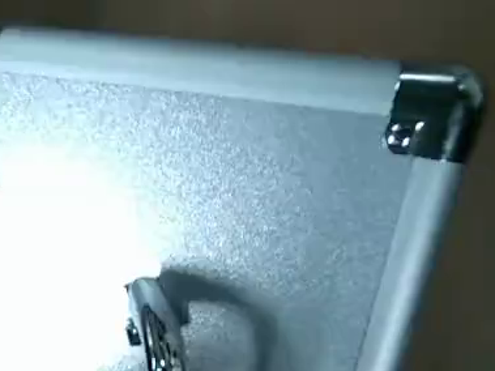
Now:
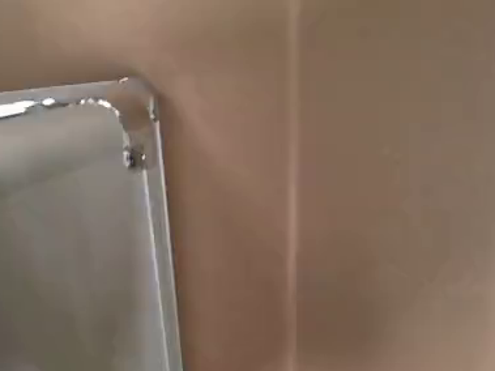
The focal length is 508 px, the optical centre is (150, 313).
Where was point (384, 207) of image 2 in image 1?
out of view
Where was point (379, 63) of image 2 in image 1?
out of view
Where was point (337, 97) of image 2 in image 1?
out of view
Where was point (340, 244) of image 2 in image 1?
out of view
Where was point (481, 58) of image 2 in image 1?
out of view
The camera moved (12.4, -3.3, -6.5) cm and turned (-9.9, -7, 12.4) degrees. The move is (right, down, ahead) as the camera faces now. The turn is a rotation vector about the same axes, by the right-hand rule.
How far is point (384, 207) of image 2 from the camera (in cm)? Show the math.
Same point in image 1: out of view, so can't triangulate
Depth ~ 28.4 cm
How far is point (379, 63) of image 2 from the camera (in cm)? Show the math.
Same point in image 1: out of view, so can't triangulate
Depth ~ 25.1 cm
